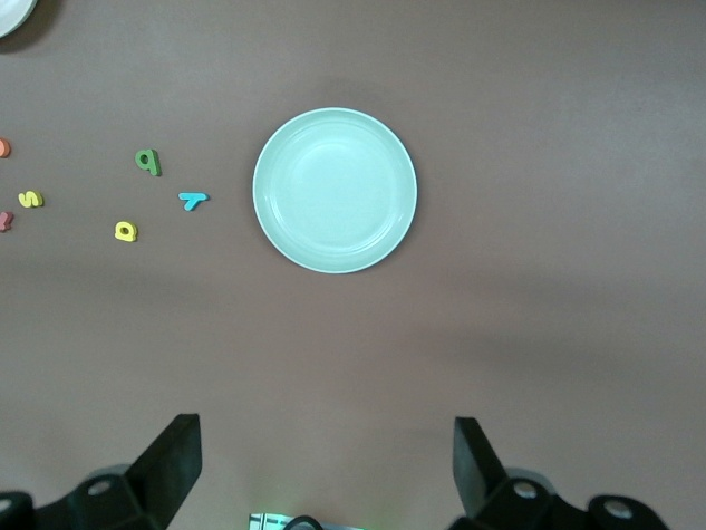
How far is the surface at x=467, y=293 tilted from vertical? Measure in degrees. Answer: About 90 deg
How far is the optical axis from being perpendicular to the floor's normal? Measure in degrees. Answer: About 76 deg
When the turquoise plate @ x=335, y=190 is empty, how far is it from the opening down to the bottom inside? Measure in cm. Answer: About 1.8 cm
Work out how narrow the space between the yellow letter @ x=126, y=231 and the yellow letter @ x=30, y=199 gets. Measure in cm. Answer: About 9.7 cm
